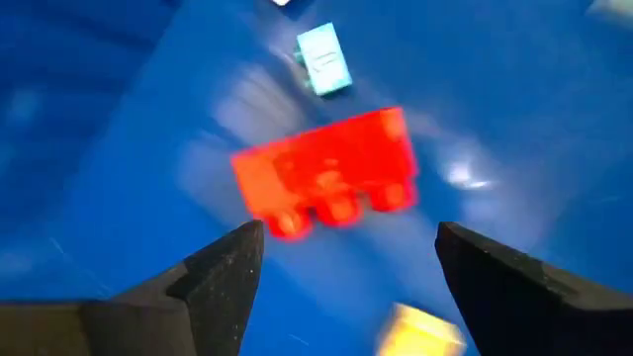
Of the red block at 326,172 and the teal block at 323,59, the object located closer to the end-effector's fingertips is the red block.
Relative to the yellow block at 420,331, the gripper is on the left.
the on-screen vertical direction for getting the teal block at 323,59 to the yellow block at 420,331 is down
